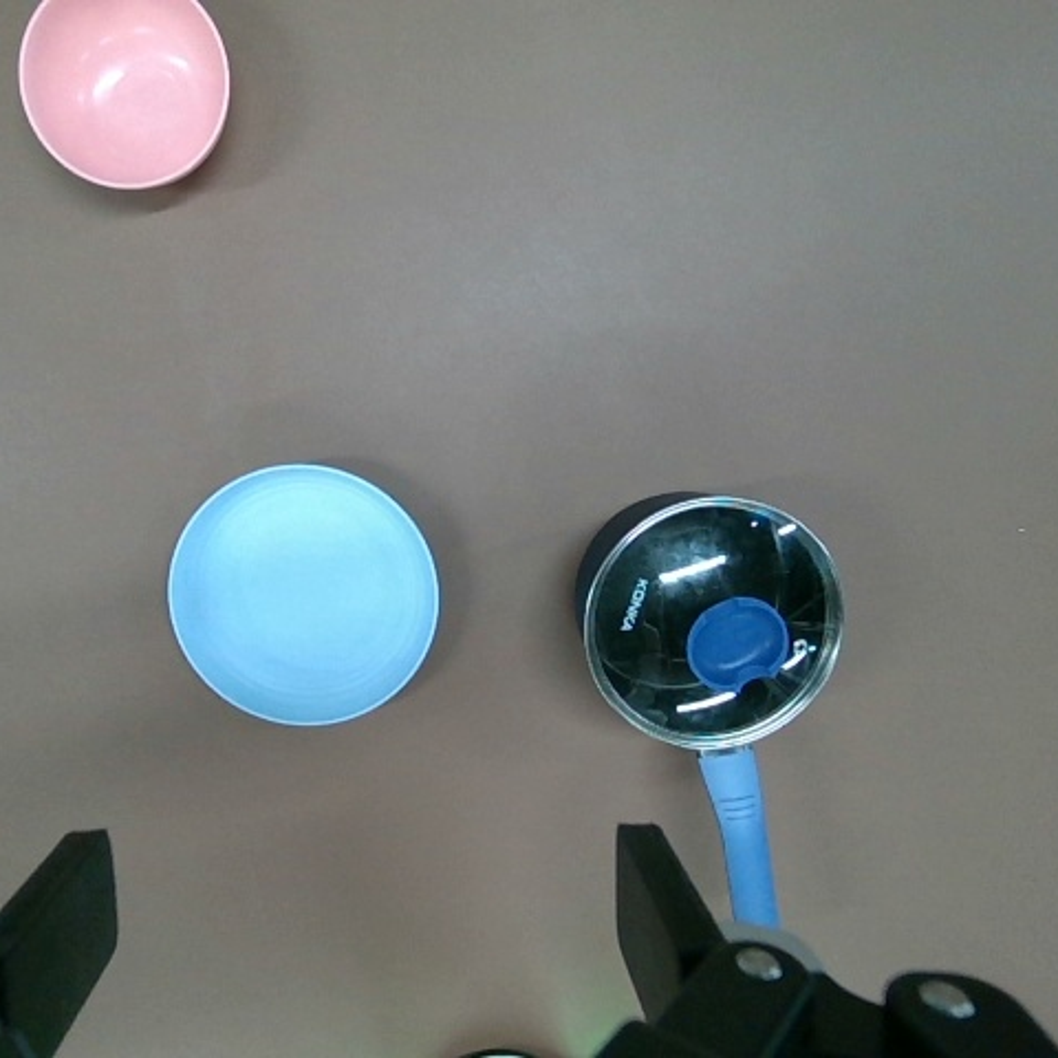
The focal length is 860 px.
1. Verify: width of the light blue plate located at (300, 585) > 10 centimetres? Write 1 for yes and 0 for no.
1
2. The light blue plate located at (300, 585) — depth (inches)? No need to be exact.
Around 26 inches.
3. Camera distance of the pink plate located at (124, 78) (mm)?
Around 574 millimetres.
